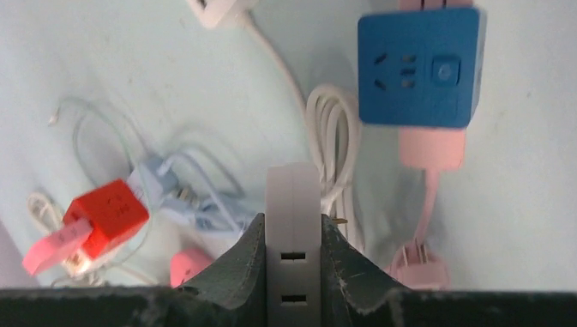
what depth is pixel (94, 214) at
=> 38.9 cm
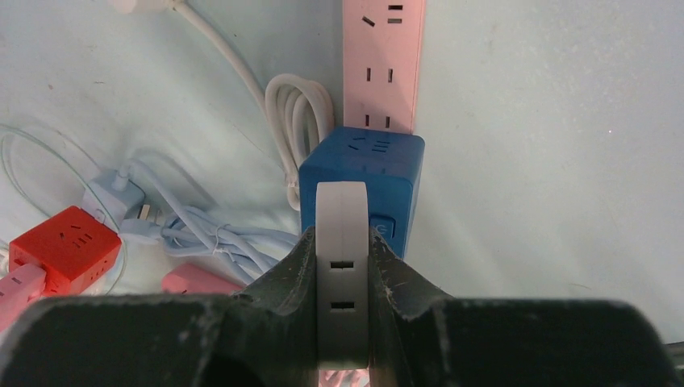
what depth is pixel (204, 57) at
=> 25.4 cm
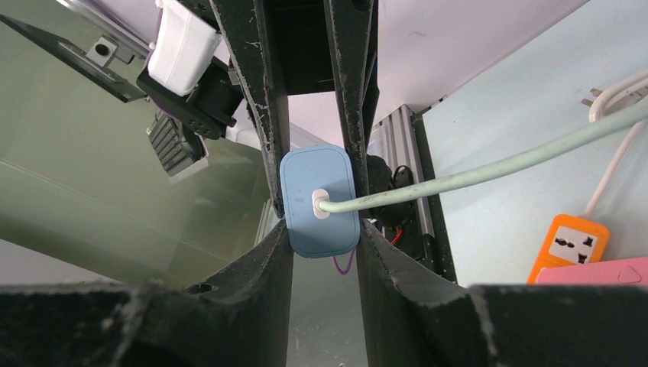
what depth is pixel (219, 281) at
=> 7.6 cm
